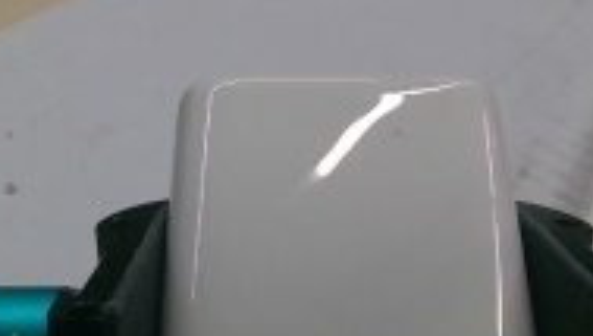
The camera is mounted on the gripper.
In this image, the depth of the white charger at (337, 265) is roughly 9.7cm.
Pixel (418, 117) is at a depth of 11.6cm.
The camera sees pixel (456, 208) at a depth of 10.2cm.
